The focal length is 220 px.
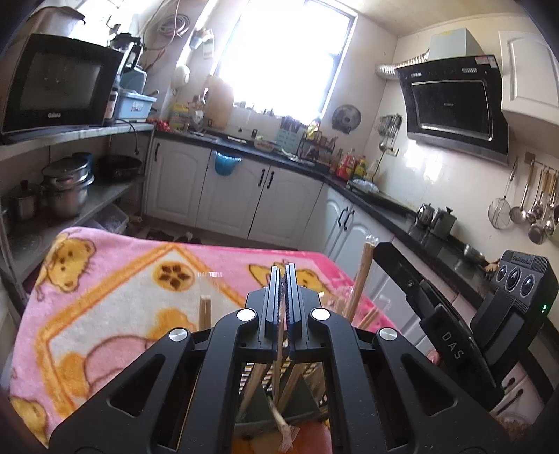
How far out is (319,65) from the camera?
1.739 metres

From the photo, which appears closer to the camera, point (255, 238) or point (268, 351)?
point (268, 351)

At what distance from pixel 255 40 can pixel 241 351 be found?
92.94 inches

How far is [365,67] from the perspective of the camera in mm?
1692

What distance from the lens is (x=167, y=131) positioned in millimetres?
1188

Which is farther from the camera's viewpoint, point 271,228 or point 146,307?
point 271,228

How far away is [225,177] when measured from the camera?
4.600 feet

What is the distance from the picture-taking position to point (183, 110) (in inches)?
60.34

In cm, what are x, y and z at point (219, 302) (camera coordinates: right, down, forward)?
(-11.4, 15.4, 38.4)

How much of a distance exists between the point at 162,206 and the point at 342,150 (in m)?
1.670

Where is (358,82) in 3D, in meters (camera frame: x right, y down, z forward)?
(0.815, -1.438, 1.753)

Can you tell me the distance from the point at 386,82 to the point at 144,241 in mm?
2538

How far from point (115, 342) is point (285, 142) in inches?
76.00

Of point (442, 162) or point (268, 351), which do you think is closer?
point (268, 351)

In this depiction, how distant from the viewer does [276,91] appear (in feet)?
5.864

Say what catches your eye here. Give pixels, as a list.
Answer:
- bright window [280,52]
- black slotted plastic holder [261,382]

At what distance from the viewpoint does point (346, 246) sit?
3.759 feet

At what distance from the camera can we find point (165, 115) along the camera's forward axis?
4.805ft
